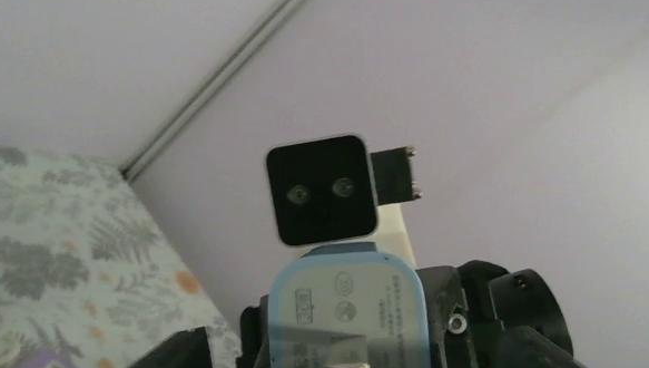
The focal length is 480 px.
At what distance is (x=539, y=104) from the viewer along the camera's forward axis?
2.300ft

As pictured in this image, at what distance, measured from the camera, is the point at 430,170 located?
2.452 ft

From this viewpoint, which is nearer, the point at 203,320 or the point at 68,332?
the point at 68,332

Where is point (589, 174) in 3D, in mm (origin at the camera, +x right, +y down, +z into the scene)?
(381, -14, 676)

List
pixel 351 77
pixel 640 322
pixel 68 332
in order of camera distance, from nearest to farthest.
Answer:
pixel 68 332
pixel 640 322
pixel 351 77

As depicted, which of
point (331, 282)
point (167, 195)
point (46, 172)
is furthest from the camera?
point (167, 195)

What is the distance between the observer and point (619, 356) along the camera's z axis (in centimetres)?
65.6

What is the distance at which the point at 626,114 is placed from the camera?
0.663m

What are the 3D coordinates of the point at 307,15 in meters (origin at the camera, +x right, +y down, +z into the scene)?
(-0.028, -0.287, 0.820)

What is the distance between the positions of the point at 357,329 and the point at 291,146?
0.113 meters

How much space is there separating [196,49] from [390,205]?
0.658 m

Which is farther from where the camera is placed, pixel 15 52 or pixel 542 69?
pixel 542 69

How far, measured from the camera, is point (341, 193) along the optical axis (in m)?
0.192

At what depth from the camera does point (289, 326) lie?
0.091 metres

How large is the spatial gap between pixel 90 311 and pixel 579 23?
0.764m

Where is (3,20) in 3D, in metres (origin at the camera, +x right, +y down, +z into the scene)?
(-0.348, -0.177, 0.530)

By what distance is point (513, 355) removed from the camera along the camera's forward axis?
84 mm

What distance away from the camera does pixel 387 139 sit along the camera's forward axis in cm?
76.9

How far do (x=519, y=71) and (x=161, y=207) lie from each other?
0.653 m

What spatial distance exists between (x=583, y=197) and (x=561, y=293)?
142mm

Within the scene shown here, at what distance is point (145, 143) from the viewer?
89.0 centimetres

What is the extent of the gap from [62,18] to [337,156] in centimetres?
52.8
